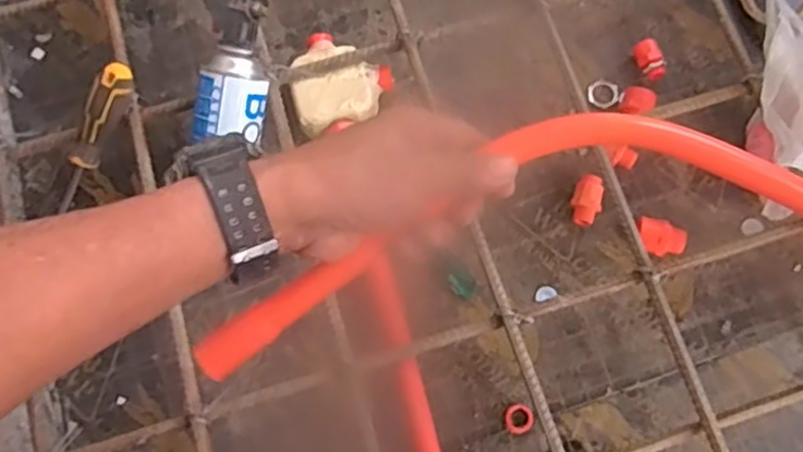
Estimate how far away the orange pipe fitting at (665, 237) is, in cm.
73.0
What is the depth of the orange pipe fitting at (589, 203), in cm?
74.5
